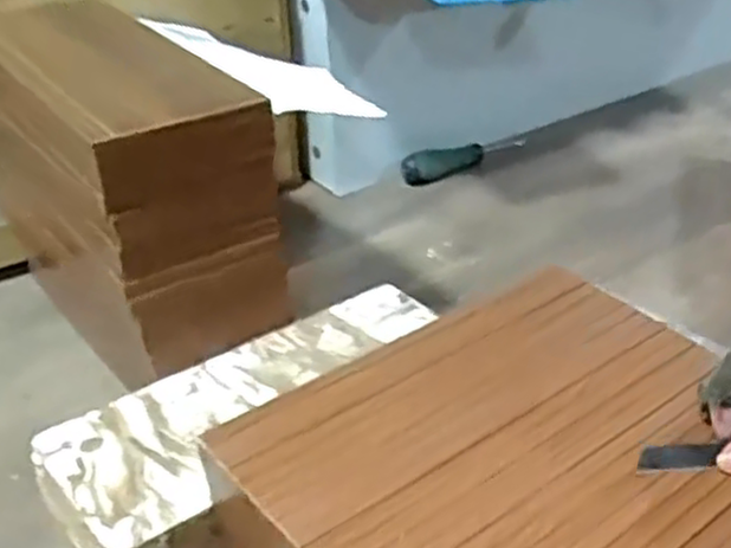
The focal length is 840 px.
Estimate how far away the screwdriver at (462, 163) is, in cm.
99.8
